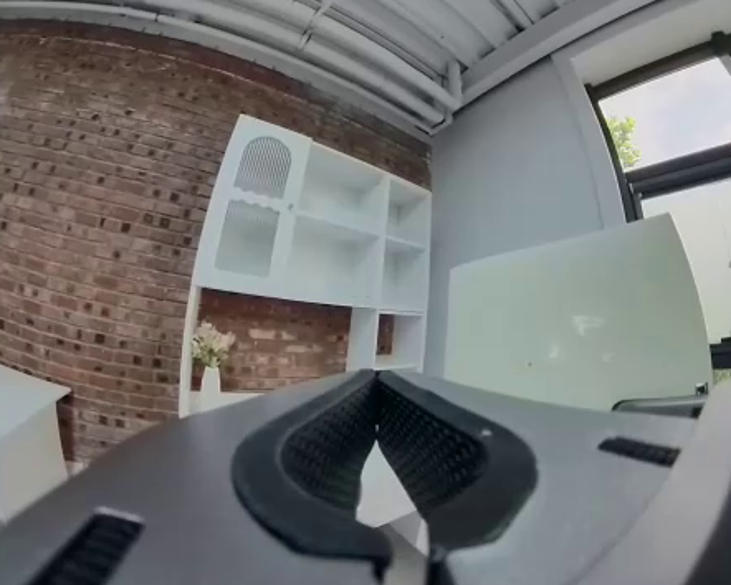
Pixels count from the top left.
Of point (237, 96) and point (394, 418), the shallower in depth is point (394, 418).
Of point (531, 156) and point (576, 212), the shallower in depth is point (576, 212).
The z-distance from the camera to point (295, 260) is 112.4 centimetres.
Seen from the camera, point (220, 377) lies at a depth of 101.5 centimetres.
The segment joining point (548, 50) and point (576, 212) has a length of 108.2 centimetres.
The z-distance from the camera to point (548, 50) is 84.8 centimetres.
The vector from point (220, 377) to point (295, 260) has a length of 62.3 centimetres.
